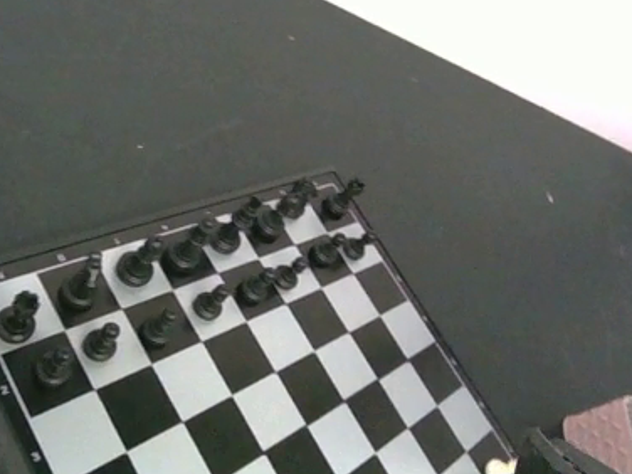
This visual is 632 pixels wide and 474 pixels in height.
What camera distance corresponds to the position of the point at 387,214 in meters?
0.504

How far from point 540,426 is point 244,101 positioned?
314 mm

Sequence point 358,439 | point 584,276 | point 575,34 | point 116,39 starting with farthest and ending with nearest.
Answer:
point 575,34, point 584,276, point 116,39, point 358,439

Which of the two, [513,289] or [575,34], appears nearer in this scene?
[513,289]

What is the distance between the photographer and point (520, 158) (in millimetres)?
670

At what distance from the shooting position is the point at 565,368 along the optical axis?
1.732 feet

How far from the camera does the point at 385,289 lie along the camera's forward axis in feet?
1.431

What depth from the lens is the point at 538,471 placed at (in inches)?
3.50

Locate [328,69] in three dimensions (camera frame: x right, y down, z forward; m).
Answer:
(0.010, -0.142, 0.565)

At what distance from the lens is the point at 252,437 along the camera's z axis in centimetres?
32.5

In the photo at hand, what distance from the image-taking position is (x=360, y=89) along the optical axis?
0.574 m

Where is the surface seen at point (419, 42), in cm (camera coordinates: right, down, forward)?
(10.8, -20.5, 70.8)

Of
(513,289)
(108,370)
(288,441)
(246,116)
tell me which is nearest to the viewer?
(108,370)

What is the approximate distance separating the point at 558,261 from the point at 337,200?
0.265 meters

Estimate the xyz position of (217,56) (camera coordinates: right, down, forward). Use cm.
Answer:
(-7.4, -13.5, 49.1)

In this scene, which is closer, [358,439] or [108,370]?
[108,370]

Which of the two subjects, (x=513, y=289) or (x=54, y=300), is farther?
(x=513, y=289)

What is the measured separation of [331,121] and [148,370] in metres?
0.282

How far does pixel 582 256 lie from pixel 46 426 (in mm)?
518

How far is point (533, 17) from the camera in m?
0.695

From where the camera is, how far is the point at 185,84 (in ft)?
1.494

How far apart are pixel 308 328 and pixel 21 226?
6.60 inches

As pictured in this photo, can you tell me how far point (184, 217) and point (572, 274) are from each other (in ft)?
1.266
